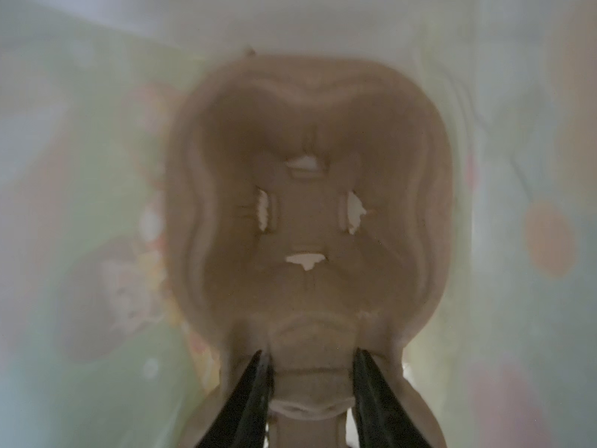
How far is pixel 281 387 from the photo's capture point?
3.51 inches

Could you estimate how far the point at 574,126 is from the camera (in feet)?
0.406

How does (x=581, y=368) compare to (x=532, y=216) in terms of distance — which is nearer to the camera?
(x=532, y=216)

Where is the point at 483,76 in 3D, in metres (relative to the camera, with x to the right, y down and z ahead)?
(0.093, -0.069, 0.120)

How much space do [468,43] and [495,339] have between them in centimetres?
18.1

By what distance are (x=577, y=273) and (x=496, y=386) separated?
10.0cm

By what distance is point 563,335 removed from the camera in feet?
0.557

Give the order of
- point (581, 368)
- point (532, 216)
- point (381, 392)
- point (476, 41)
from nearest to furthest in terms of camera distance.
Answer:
1. point (381, 392)
2. point (476, 41)
3. point (532, 216)
4. point (581, 368)

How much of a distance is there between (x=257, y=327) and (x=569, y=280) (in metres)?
0.200

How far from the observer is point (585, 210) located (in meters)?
0.138

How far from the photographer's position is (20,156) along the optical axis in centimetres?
16.6

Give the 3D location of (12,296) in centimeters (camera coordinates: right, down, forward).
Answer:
(-20.1, 4.8, 18.9)

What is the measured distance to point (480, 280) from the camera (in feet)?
0.526

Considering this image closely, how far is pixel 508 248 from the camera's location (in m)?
0.151

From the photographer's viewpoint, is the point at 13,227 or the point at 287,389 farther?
the point at 13,227

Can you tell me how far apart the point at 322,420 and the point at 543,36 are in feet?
0.613

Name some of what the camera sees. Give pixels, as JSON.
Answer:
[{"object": "brown carrier", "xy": [306, 116]}]

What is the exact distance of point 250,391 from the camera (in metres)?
0.072
